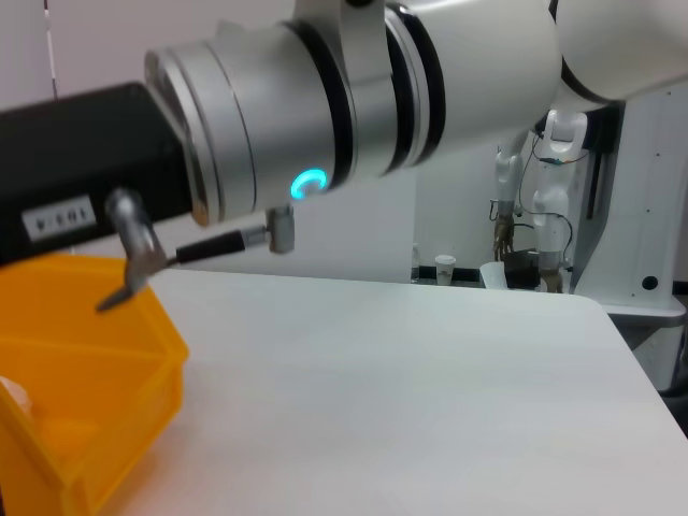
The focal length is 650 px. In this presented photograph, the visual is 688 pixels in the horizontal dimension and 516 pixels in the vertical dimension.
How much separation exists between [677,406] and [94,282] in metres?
1.49

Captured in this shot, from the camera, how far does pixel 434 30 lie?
23.3cm

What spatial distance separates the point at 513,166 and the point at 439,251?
66.2 centimetres

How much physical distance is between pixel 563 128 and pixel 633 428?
1.36 m

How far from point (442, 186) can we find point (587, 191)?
826mm

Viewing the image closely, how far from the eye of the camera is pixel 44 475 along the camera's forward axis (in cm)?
30.2

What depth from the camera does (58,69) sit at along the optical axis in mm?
704

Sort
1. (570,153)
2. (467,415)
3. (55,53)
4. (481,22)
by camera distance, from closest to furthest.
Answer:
1. (481,22)
2. (467,415)
3. (55,53)
4. (570,153)

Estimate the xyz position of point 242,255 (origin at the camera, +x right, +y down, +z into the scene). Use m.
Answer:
(-0.108, -0.006, 0.752)

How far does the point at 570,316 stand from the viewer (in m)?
0.64

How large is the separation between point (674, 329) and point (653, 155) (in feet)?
1.66

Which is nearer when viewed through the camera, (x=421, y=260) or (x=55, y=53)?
(x=55, y=53)

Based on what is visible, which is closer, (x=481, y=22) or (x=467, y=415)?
(x=481, y=22)

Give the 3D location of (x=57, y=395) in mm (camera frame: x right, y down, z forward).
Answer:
(-186, 90, 441)

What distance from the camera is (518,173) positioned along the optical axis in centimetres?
221.5

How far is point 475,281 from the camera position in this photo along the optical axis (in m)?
2.78

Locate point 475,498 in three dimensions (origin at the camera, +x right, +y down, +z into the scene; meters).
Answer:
(0.082, 0.140, 0.388)

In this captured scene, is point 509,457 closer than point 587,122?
Yes

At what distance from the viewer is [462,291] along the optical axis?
0.70m

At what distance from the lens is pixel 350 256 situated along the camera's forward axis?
2.429 ft

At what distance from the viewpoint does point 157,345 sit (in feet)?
1.37

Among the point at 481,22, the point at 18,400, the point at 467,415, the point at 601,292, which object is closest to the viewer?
the point at 481,22

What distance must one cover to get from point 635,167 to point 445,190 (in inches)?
35.65
